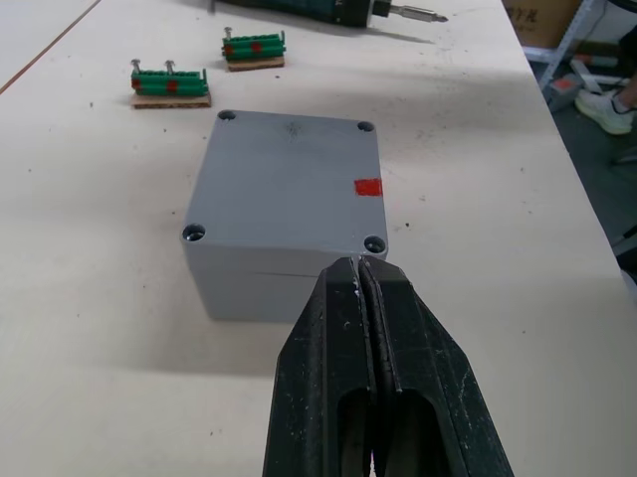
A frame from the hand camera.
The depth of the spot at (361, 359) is 6.3cm.
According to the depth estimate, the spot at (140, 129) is 24.4cm from the camera.
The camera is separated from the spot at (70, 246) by 18.8cm.
